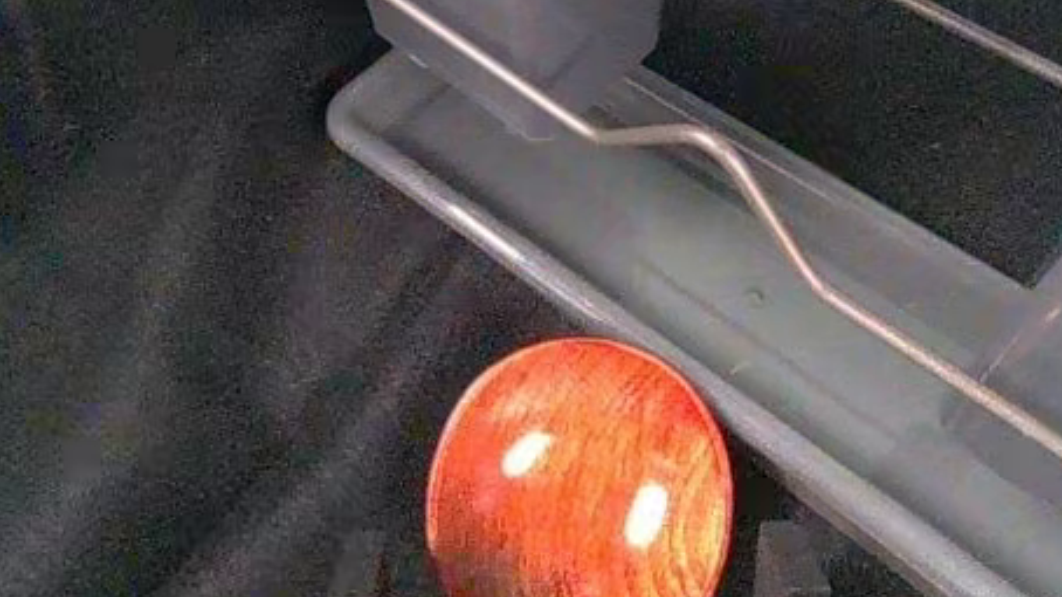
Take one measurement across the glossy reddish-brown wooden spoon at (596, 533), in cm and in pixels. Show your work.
True size ≈ 5.9 cm
Opposite edges: (445, 587), (730, 487)
Size in the image = √((730 − 445)² + (587 − 487)²) = 302 px
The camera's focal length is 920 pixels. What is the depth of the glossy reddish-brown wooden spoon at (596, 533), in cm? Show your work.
Depth = focal length × true size / size in the image = 920 × 5.9 / 302 = 18.0 cm
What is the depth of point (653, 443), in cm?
18.5
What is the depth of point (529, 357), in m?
0.191
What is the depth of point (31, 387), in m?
0.227
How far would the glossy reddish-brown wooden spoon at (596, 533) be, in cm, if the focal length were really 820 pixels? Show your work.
Depth = focal length × true size / size in the image = 820 × 5.9 / 302 = 16.0 cm
